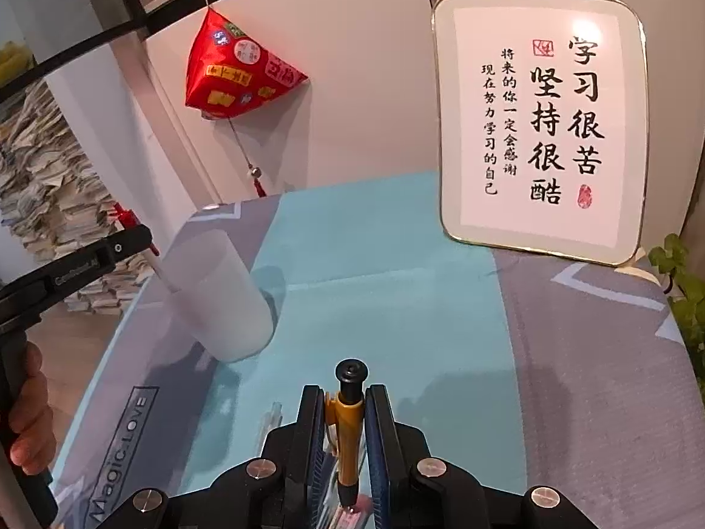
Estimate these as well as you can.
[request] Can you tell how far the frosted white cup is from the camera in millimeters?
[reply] 282
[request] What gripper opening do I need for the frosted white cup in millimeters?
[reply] 66
